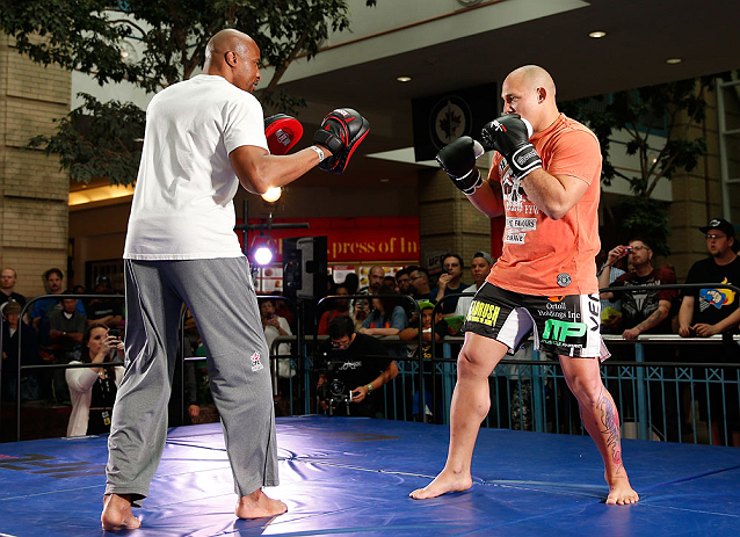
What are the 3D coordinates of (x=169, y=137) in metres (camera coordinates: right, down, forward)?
(-0.67, -0.44, 2.69)

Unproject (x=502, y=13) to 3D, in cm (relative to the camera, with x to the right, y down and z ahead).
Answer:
(133, -256, 806)

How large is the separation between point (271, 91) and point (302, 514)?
6.69 metres

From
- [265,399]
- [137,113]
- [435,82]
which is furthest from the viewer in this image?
[435,82]

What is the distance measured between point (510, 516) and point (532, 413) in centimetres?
338

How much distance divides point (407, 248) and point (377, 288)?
7841mm

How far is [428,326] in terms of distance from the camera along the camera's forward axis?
7.26 metres

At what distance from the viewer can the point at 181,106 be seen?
105 inches

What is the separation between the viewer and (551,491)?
124 inches

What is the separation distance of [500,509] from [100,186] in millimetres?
16225

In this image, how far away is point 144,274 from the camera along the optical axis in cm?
269

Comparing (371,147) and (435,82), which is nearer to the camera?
(435,82)

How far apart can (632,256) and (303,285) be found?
141 inches

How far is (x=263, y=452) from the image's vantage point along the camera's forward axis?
2.67 metres

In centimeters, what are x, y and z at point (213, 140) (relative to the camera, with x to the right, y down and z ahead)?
(-52, -42, 265)

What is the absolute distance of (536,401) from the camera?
6008 mm

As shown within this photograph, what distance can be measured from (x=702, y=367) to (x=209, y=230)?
10.6 ft

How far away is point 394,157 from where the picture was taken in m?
14.7

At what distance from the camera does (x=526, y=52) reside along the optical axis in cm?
891

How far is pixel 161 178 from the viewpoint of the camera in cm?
268

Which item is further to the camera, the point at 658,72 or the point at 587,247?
the point at 658,72

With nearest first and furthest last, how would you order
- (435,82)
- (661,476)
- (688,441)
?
(661,476) < (688,441) < (435,82)

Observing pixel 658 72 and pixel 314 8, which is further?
pixel 658 72
